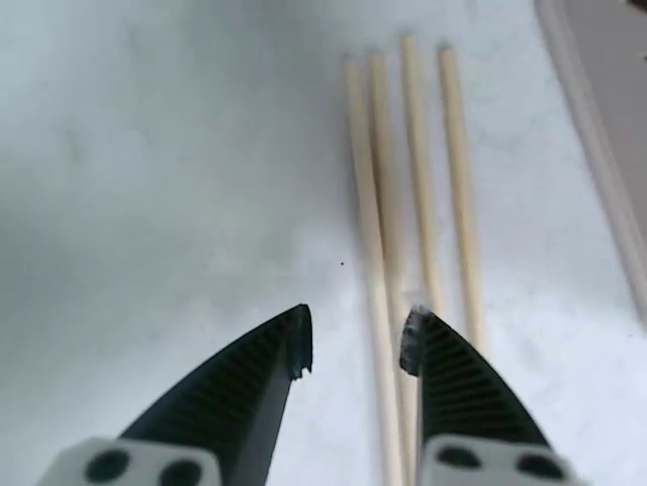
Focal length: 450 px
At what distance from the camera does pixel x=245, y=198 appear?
14.8 cm, roughly.

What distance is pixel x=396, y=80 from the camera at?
The depth is 15.1 cm.

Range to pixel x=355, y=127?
Its depth is about 15.1 cm.

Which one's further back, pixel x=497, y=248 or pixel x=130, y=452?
It would be pixel x=497, y=248.

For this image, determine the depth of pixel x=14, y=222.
Maybe 13.9 cm.

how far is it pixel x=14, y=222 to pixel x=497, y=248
That's roughly 15.7 cm.

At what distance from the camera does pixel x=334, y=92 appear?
14.9 cm or so.

